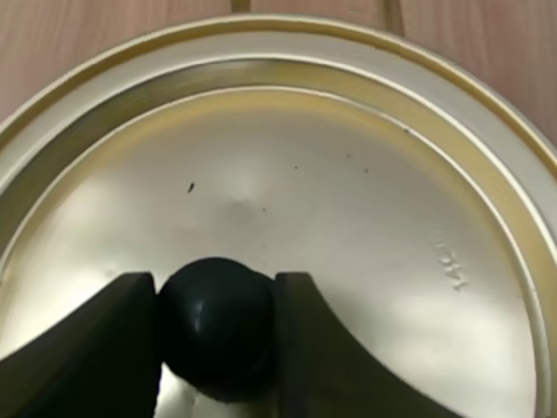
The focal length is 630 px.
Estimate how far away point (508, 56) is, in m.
0.257
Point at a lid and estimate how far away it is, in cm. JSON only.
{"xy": [320, 148], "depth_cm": 15.6}
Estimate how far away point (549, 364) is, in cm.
13.1
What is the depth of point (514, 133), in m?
0.146
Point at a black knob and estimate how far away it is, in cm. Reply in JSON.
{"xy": [216, 309], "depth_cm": 11.2}
